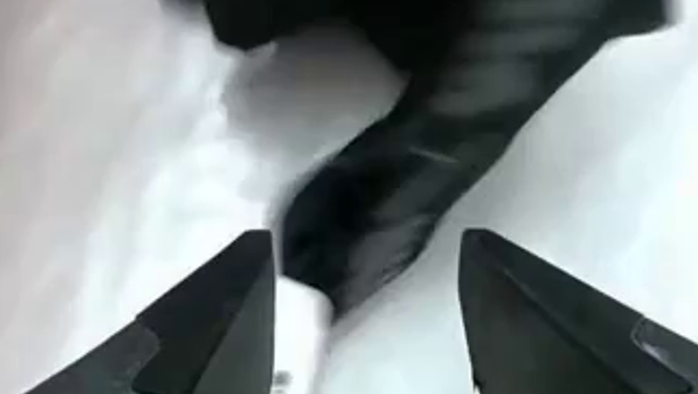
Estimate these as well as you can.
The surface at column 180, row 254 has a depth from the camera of 0.235m.
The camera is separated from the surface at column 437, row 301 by 0.237m.
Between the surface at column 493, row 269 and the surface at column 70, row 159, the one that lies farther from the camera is the surface at column 70, row 159.
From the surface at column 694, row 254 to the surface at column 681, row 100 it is 0.061m.
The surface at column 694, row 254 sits 0.248m from the camera.
